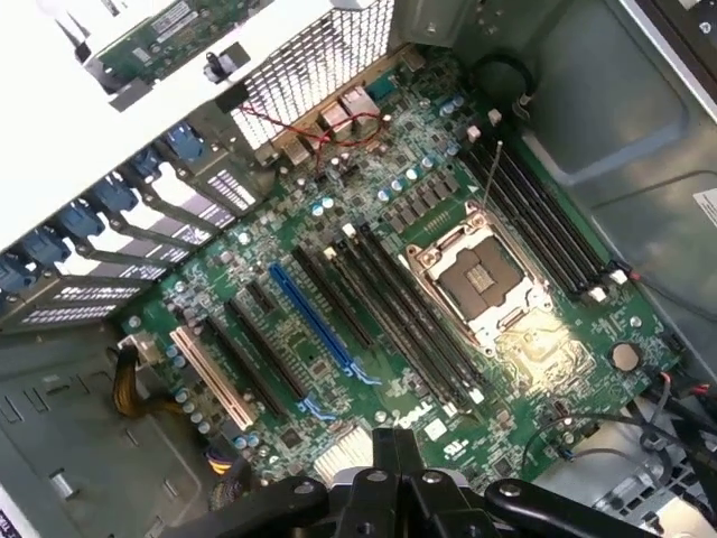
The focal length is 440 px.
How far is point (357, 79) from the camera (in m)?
0.300
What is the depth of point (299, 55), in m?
0.225
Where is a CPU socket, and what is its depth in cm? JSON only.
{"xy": [476, 271], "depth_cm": 32.8}
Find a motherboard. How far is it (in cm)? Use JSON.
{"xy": [384, 296], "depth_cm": 32.2}
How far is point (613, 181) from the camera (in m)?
0.282
